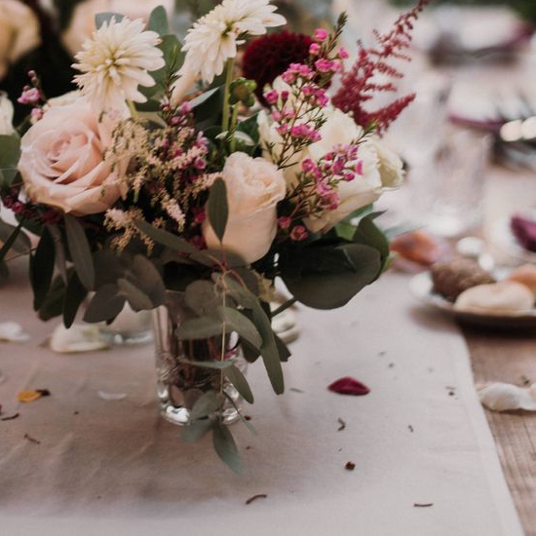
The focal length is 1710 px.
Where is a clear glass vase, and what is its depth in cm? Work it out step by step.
Pixel: (183, 372)
Endpoints: (167, 294), (224, 423)
Size in the image = sqrt((224 - 167)**2 + (423 - 294)**2) = 141 px
Real size ~ 8.7 cm
Depth = focal length * real size / size in the image = 1710 * 8.7 / 141 = 105.5 cm
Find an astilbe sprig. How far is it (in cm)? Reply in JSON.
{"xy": [381, 65], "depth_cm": 99.8}
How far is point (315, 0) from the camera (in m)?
1.623
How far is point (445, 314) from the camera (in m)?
1.274
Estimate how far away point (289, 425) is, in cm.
105.9
